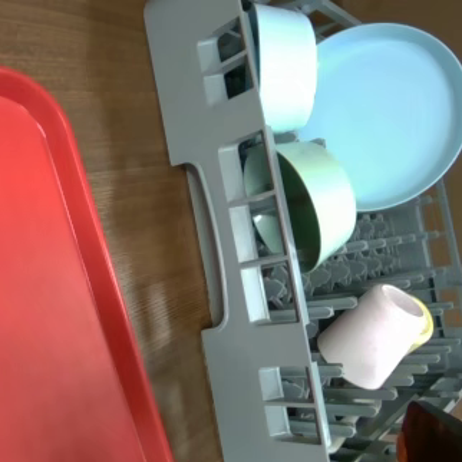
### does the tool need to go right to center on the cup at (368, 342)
Yes.

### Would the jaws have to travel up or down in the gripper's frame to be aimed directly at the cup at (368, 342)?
Down.

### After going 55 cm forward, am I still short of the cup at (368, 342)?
No.

